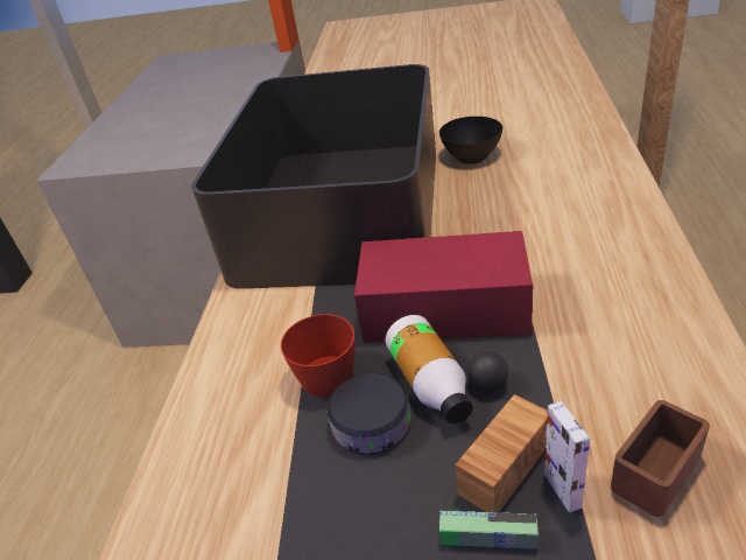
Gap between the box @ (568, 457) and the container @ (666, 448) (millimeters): 34 mm
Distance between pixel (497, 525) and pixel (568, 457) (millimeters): 84 mm
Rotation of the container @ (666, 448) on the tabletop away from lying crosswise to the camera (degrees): 46 deg
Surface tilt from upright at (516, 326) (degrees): 0 deg
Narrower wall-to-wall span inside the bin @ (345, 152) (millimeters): 285 mm
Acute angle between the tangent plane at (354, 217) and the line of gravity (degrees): 0 deg
